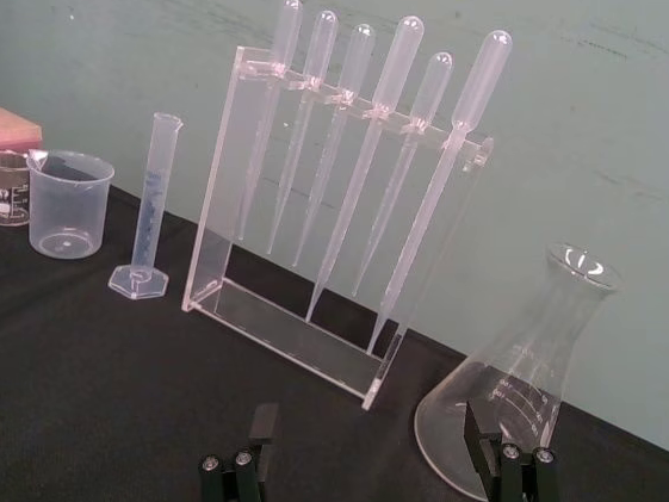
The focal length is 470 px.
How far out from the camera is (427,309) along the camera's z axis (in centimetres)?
69.5

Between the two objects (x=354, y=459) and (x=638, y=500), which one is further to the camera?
(x=638, y=500)

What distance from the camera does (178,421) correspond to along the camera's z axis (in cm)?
26.6

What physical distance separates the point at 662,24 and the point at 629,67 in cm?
4.8

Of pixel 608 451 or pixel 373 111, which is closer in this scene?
pixel 373 111

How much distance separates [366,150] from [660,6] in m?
0.427

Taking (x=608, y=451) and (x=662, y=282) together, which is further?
(x=662, y=282)

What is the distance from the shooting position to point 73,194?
13.05 inches

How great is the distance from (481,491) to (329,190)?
1.559 feet

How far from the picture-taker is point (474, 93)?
0.807ft

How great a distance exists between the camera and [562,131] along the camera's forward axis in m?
0.552

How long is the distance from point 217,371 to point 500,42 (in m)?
0.254

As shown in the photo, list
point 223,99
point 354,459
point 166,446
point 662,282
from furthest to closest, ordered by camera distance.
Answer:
point 223,99, point 662,282, point 354,459, point 166,446

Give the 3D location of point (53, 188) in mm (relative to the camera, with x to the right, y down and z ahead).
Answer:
(-194, -43, 326)

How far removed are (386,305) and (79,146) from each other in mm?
761

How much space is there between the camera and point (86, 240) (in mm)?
361

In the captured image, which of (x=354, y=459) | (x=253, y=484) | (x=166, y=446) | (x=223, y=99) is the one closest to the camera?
(x=253, y=484)

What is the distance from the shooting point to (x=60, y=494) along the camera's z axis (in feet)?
0.703

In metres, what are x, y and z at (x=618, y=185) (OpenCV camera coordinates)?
(0.338, -0.078, 0.548)

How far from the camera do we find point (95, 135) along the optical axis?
2.690ft

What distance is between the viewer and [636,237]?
1.833ft

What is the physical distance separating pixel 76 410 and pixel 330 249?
0.573 feet

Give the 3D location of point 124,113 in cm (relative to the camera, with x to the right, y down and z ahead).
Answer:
(-34.7, -22.7, 78.1)
